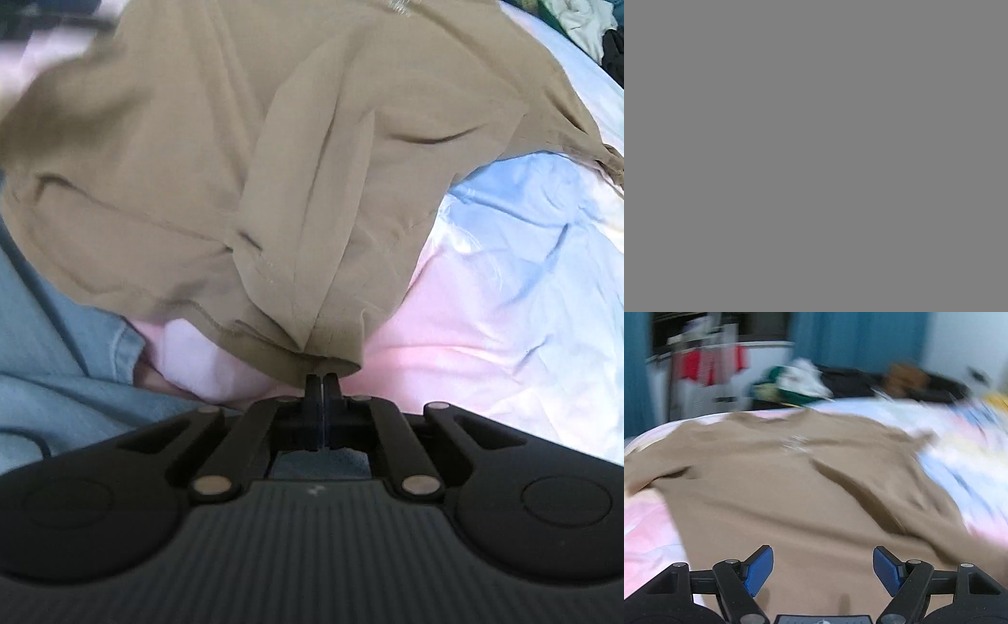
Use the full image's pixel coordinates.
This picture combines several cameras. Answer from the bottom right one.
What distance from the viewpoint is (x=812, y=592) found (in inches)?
8.77

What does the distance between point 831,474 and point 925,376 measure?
182.4 centimetres

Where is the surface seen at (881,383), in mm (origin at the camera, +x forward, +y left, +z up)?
(1968, -561, 745)

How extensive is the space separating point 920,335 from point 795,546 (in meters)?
2.363

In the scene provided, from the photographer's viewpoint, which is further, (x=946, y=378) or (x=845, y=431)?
(x=946, y=378)

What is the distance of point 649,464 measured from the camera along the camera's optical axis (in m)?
0.358

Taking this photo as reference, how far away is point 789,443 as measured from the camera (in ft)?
1.661

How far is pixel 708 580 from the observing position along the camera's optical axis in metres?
0.083

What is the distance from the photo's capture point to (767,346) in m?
1.599

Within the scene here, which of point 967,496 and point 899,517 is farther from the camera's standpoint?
point 967,496

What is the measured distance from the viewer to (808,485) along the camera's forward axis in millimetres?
385

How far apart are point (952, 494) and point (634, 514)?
557mm

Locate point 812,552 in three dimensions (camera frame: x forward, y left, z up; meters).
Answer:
(0.269, 0.004, -0.098)

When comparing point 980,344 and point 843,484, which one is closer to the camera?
point 843,484

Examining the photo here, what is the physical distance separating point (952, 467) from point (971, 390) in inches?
61.66

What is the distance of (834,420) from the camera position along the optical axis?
60.4 centimetres

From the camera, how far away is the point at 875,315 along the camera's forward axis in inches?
65.59

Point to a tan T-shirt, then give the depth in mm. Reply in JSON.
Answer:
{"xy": [789, 494], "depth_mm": 362}
